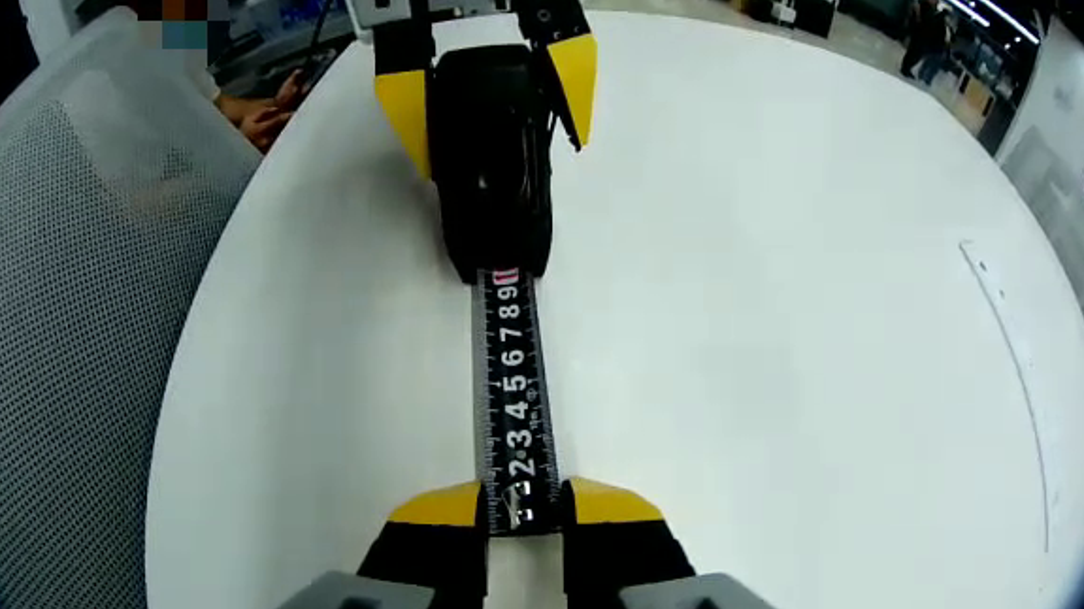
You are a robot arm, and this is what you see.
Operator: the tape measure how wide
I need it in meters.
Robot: Approximately 0.024m.
